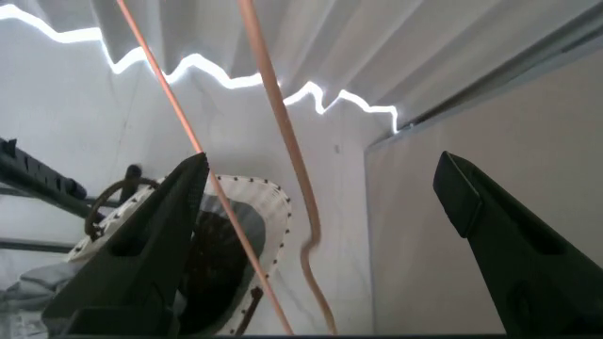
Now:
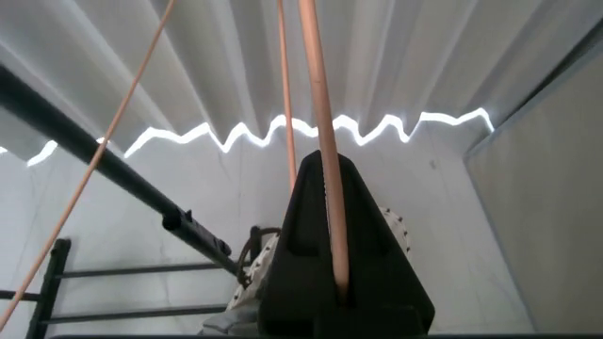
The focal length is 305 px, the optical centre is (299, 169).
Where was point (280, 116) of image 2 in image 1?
[195, 55]
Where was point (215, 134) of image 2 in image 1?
[107, 47]
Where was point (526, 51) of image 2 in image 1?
[445, 70]
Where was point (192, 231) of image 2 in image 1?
[13, 169]
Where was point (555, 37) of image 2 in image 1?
[470, 66]
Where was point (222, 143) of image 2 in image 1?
[115, 62]
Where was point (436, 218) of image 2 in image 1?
[324, 200]
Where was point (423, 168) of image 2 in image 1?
[327, 149]
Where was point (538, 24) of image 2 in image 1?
[462, 50]
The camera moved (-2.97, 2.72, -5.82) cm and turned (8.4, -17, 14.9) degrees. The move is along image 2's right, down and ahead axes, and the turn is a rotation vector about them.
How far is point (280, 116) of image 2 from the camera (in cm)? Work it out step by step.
In image 1: (195, 55)
Lens distortion: small
Without the rotation = (195, 55) rotated by (-8.4, 17, -14.9) degrees = (273, 125)
Disparity in y = 125 - 116 = 9 px, too small to triangulate
Depth: about 123.9 cm
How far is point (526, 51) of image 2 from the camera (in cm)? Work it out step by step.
In image 1: (445, 70)
Lens distortion: small
Without the rotation = (445, 70) rotated by (-8.4, 17, -14.9) degrees = (534, 52)
Disparity in x = 534 - 526 = 8 px, too small to triangulate
Depth: about 95.8 cm
